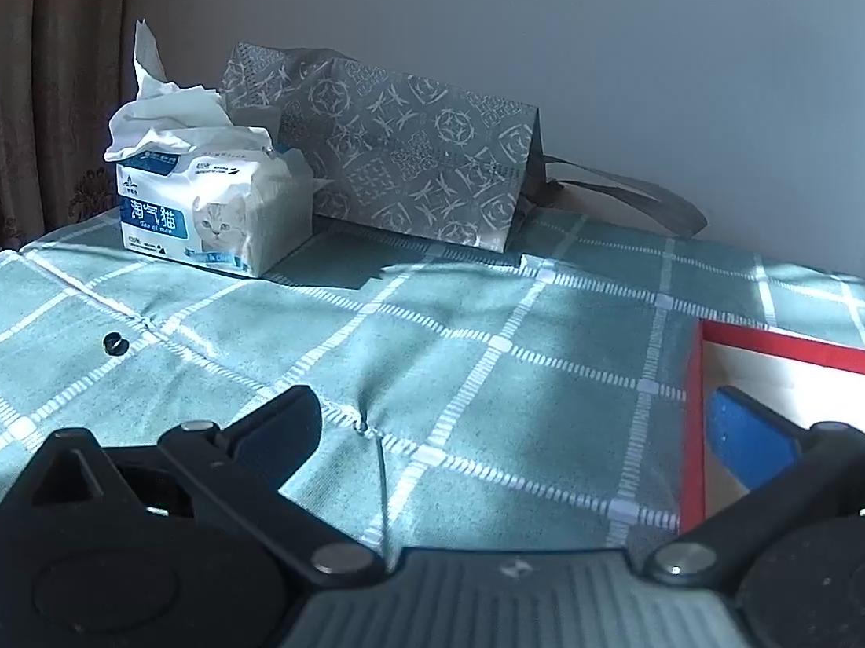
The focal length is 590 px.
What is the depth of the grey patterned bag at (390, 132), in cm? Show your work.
Physical span ≈ 12.2 cm
Opposite edges: (365, 224), (406, 75)
Span in the image = √((406 - 365)² + (224 - 75)²) = 155 px
Depth = focal length · physical span / span in the image = 590 · 12.2 / 155 = 46.4 cm
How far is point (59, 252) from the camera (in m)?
0.350
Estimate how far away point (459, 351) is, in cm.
33.4
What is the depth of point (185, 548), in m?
0.055
